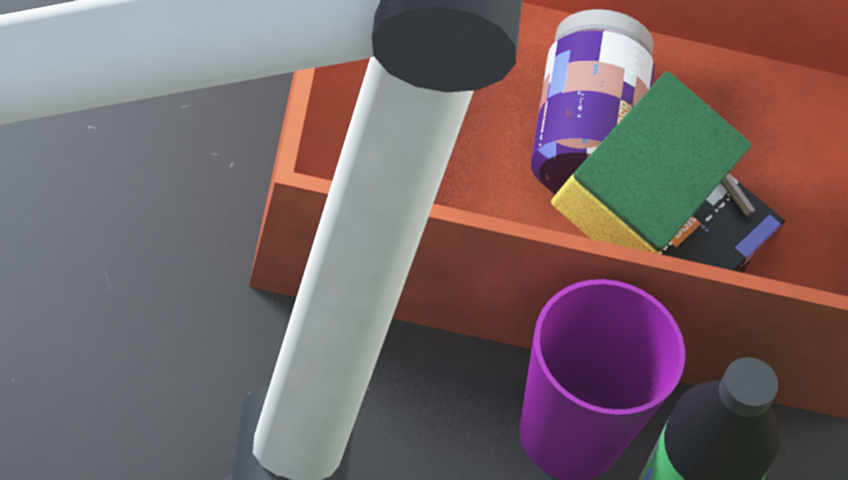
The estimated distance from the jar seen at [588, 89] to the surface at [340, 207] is 0.50 meters.
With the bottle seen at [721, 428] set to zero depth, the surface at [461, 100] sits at -0.35 meters.
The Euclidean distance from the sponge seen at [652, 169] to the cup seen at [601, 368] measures 0.12 meters.
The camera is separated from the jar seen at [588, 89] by 2.07 meters.
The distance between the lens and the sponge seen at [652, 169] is 2.01 meters.
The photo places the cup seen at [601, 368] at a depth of 2.02 meters.
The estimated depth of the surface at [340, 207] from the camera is 1.60 meters.
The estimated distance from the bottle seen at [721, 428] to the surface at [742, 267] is 0.24 meters.
